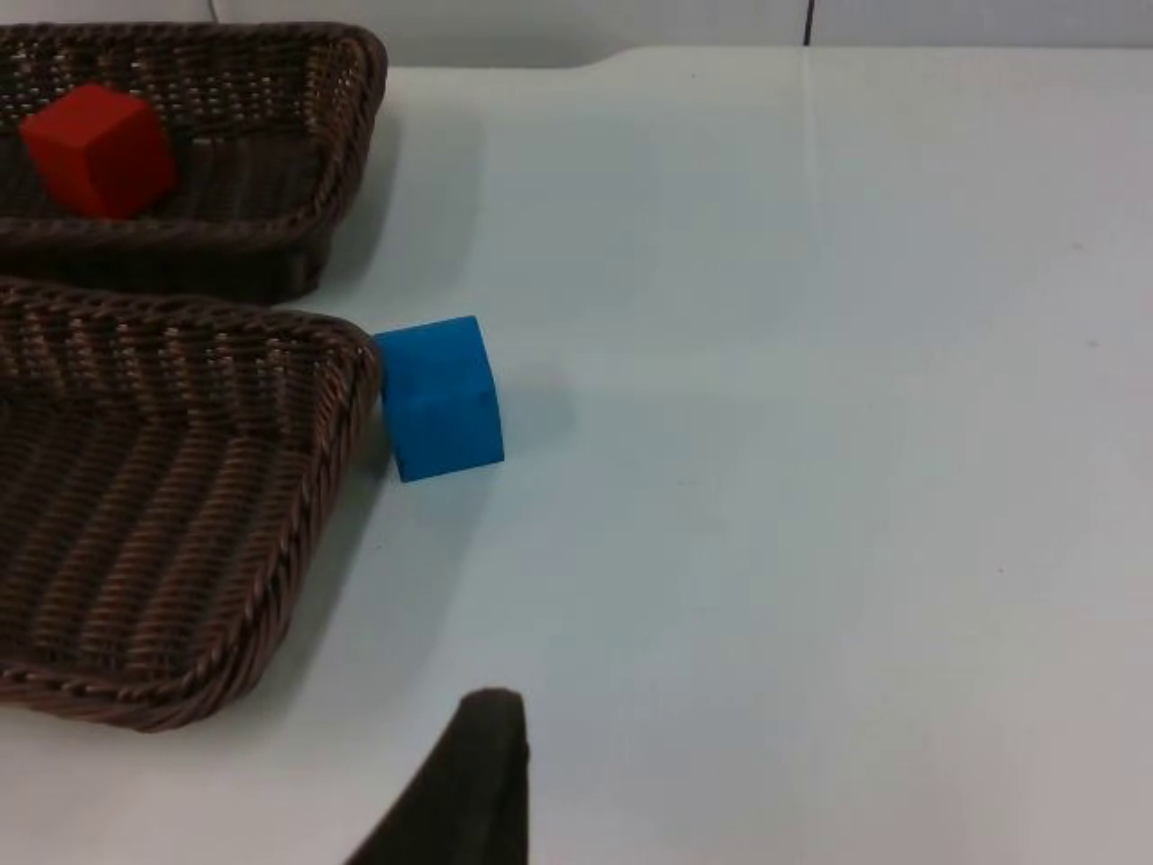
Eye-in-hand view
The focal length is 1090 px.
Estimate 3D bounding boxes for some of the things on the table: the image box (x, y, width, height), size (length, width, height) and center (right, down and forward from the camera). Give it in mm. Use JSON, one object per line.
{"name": "blue cube", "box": [375, 317, 129, 166], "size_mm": [48, 48, 50], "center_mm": [-62, -12, 497]}

